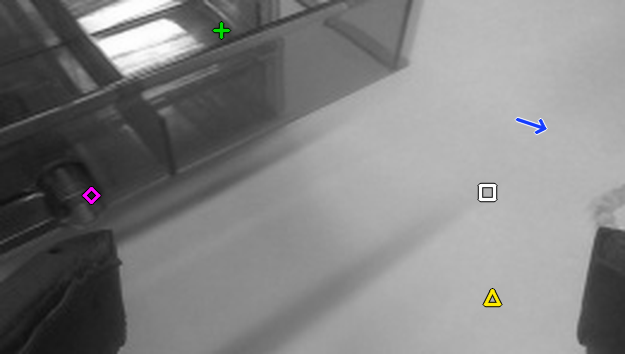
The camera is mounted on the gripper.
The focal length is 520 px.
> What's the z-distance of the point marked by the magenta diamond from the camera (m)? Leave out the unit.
0.098
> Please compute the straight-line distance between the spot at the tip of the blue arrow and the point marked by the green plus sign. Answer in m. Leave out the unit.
0.153
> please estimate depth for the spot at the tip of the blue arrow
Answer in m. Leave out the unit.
0.247
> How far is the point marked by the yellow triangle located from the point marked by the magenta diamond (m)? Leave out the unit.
0.138
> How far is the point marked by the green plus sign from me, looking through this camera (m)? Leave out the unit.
0.206
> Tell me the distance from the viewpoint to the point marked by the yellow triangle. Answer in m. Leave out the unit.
0.179
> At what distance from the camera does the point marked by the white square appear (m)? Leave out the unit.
0.216
